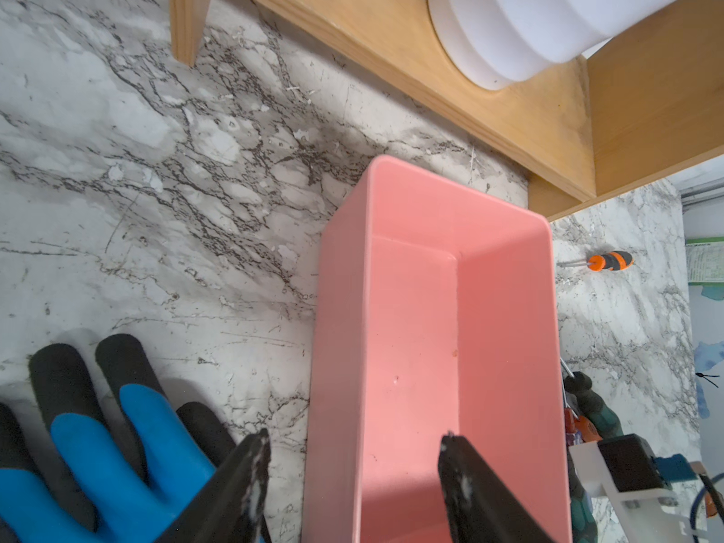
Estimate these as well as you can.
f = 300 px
(1) Quick one: point (x=623, y=461) or point (x=589, y=64), which is farther out from the camera?
Solution: point (x=589, y=64)
(2) How far is point (x=276, y=316) from me, looking through this camera? Measure in millimetres. No need to be exact.
Solution: 204mm
(3) Between point (x=644, y=516) and point (x=34, y=204), what's closest to the camera?
Solution: point (x=34, y=204)
(4) Along the viewing direction, how far away is point (x=302, y=432)? Measure in millimetres. No need to be exact.
Solution: 202mm
(5) If I drew a straight line from point (x=276, y=316) to point (x=372, y=405), how long would it be? Measure in millimetres. No need to be exact.
Solution: 97mm
(6) What depth would a depth sensor at the camera report for point (x=372, y=405)? Measure in millimetres. No need to be exact.
Solution: 230mm
